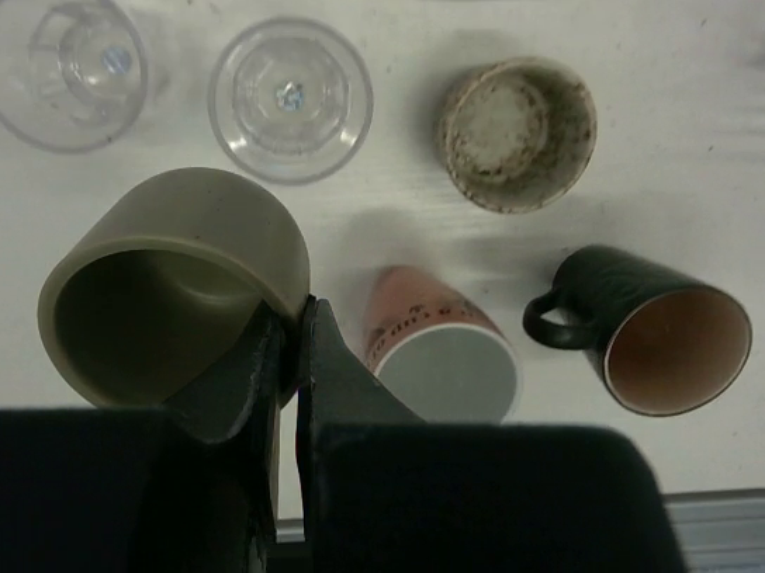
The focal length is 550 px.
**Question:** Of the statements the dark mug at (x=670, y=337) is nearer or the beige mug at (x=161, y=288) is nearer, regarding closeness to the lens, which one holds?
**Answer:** the beige mug is nearer

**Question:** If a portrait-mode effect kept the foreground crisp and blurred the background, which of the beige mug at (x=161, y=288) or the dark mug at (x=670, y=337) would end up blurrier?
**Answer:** the dark mug

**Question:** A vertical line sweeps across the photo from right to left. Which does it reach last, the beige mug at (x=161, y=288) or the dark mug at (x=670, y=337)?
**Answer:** the beige mug

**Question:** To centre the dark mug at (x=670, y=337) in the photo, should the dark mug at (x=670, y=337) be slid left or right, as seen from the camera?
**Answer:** left

